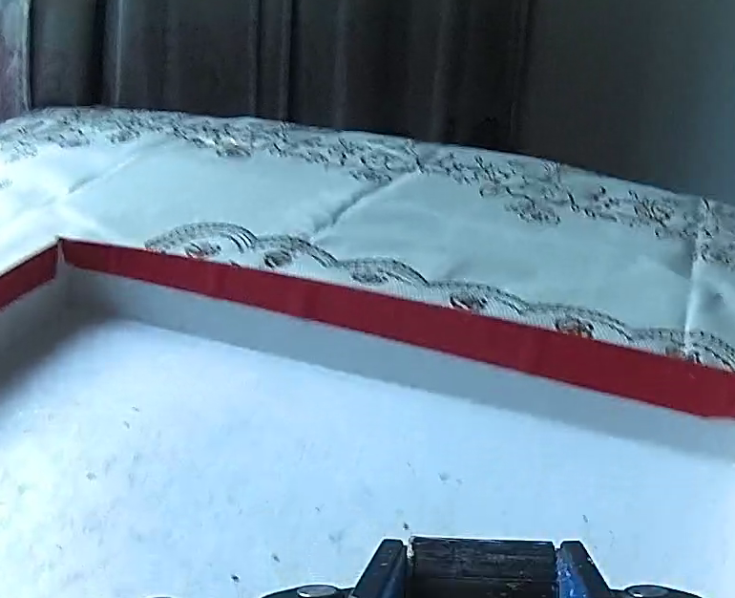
Query: Please report the distance between the lens and the box floor at <105, 478>.
1: 12.3cm
2: 22.6cm
Result: 2
Query: Tell me if point <36, 423> is nearer to the camera than 20cm.
1: No
2: Yes
Result: 1
Query: I need to know: is point <273, 92> over 50cm from the camera?
1: Yes
2: No
Result: 1
Query: What's the distance from my viewpoint to point <415, 510>?
1: 9.3cm
2: 6.1cm
3: 21.6cm
4: 14.2cm
Result: 3
